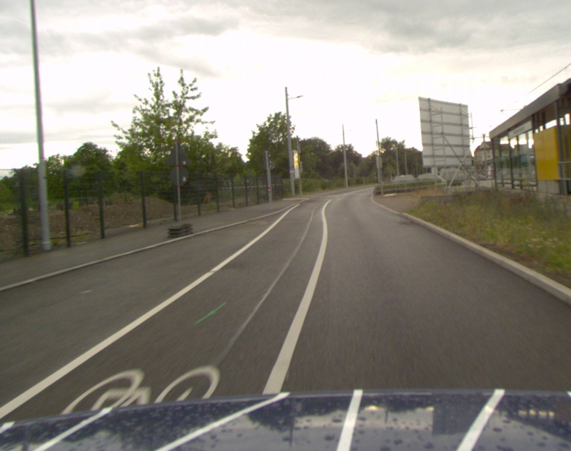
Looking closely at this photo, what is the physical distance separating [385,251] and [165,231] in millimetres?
9040

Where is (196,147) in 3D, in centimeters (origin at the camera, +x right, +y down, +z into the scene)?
(-813, -758, 4179)

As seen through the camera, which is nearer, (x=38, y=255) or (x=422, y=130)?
(x=38, y=255)

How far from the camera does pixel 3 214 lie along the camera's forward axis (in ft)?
34.8

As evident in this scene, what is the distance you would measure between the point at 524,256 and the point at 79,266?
363 inches

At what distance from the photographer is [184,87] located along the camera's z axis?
132 ft

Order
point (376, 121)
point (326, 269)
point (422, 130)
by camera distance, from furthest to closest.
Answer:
point (376, 121) > point (422, 130) > point (326, 269)

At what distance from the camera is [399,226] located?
13.7 metres

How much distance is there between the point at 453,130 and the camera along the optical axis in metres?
17.9

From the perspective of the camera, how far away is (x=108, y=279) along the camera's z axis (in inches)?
344

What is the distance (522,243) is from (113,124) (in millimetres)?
40286

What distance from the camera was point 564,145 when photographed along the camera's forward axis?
1038 centimetres

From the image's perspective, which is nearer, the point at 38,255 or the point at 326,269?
the point at 326,269

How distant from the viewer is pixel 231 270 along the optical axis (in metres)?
8.50

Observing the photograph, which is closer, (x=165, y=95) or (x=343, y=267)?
(x=343, y=267)

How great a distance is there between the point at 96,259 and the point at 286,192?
2932 cm

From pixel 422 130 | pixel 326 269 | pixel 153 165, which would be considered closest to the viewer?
pixel 326 269

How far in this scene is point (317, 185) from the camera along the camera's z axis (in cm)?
5763

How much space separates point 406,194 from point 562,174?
845 inches

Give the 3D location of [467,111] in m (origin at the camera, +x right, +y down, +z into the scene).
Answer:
(8.79, -5.44, 18.51)

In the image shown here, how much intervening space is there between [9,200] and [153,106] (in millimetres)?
32988

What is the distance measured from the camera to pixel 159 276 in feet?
28.0

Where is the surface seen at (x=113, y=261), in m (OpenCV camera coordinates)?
(-3.78, 0.76, 10.58)
